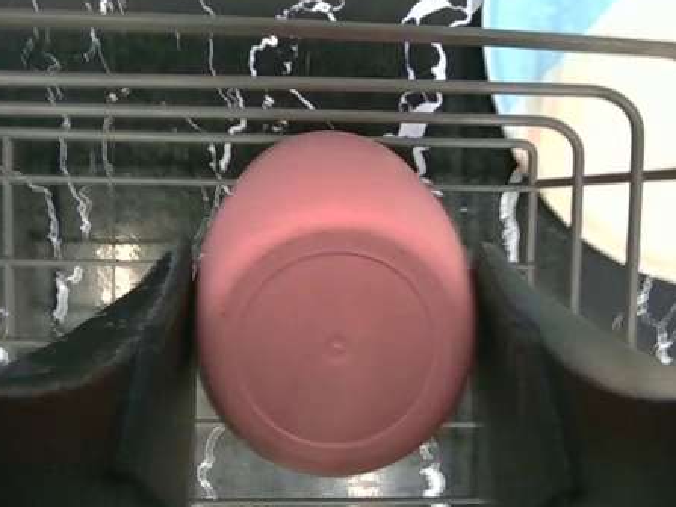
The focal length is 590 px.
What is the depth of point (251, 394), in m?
0.11
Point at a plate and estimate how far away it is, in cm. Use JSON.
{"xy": [664, 21], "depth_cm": 23.8}
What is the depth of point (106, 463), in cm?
7.3
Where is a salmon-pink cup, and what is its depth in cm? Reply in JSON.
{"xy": [334, 332], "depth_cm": 10.8}
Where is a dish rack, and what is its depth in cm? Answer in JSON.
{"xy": [316, 31], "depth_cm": 12.5}
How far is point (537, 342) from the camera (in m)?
0.09
